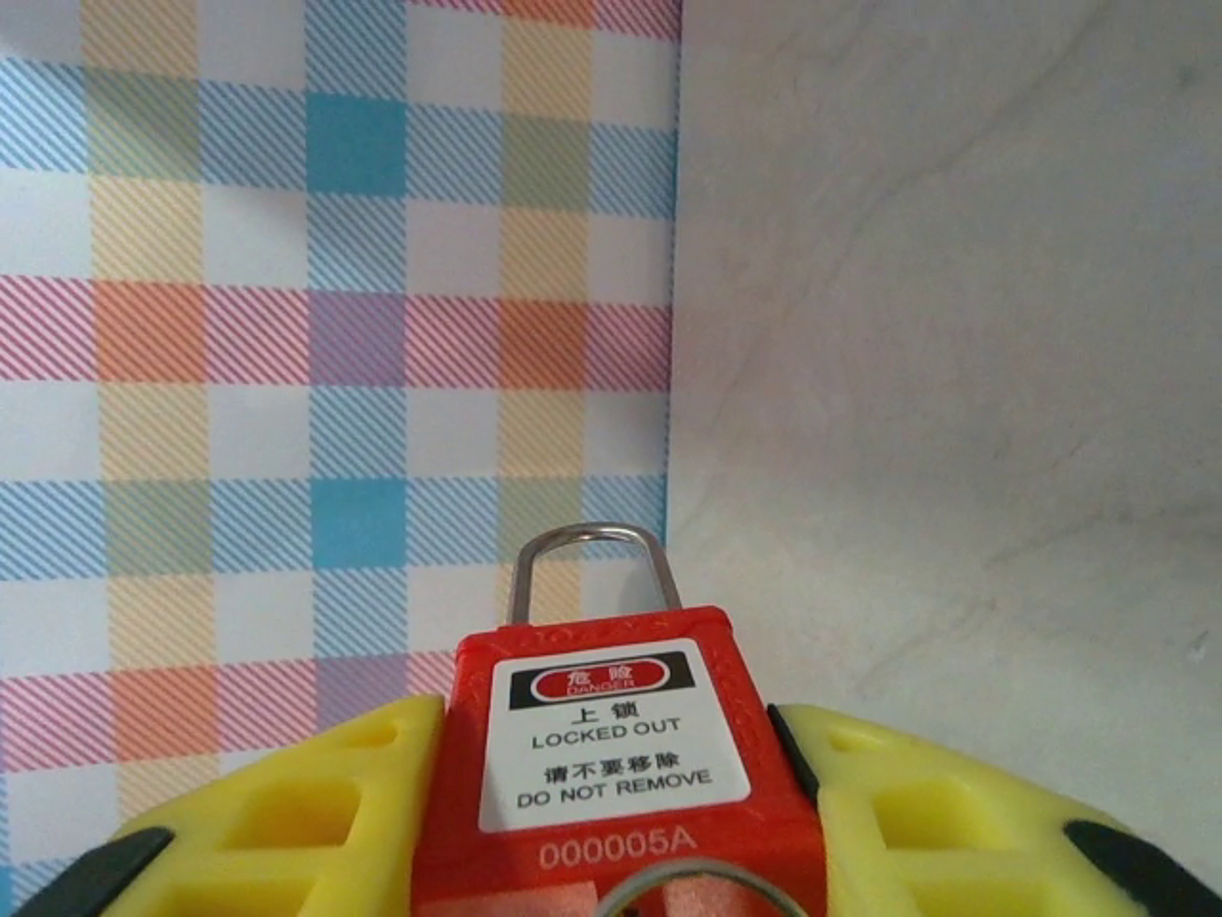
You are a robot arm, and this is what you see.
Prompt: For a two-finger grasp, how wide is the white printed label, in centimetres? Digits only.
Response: 2.6

